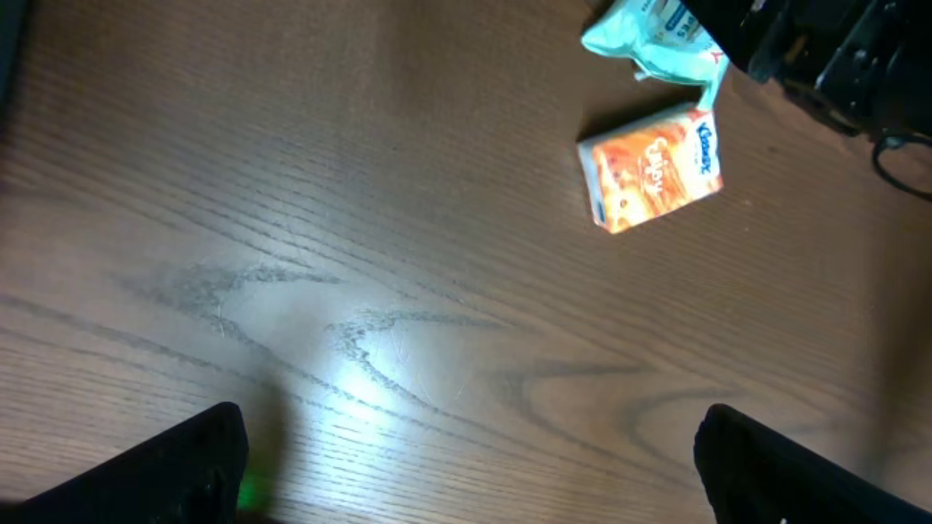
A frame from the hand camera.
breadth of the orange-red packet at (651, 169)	0.053 meters
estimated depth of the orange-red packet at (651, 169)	0.259 meters
